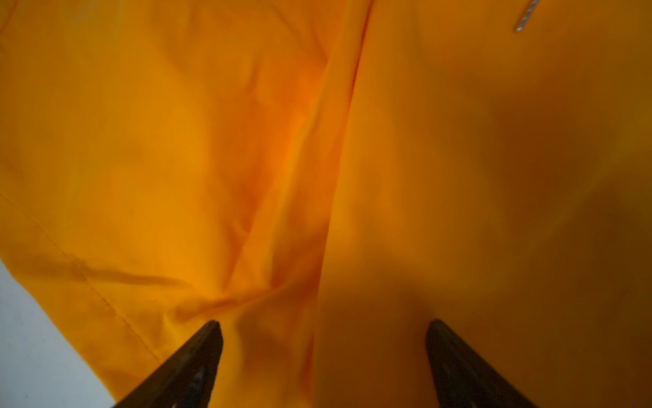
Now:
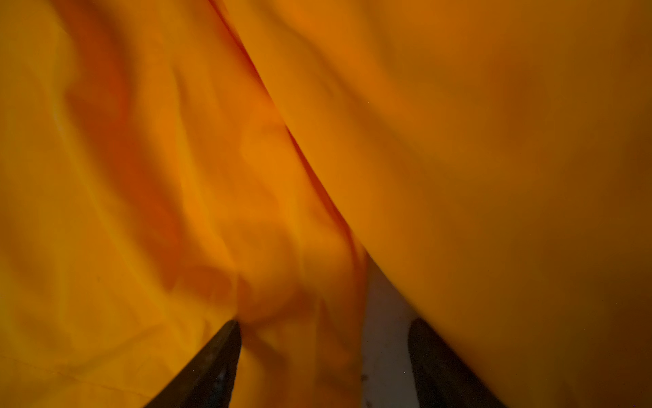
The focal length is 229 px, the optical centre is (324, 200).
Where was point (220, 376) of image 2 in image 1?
on the gripper
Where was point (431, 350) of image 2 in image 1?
on the gripper
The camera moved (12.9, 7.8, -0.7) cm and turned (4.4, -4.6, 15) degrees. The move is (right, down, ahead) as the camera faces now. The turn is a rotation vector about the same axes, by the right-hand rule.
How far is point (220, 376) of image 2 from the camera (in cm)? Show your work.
In image 1: it moves with the camera, so can't triangulate
Estimated depth: about 7.8 cm
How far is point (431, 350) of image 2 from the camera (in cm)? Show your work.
In image 1: it moves with the camera, so can't triangulate
Estimated depth: about 7.7 cm
